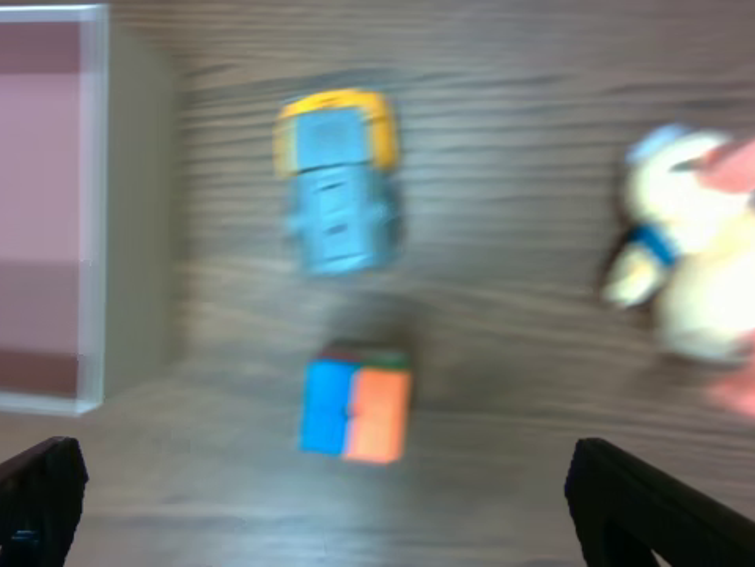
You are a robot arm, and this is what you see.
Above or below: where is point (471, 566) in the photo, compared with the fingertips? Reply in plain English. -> In the photo, point (471, 566) is below the fingertips.
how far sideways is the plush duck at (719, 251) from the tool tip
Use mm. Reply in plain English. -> It's 184 millimetres to the right.
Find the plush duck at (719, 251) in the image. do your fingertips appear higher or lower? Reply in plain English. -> The fingertips are lower in the image.
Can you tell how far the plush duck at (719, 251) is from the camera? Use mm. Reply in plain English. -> Depth: 232 millimetres.
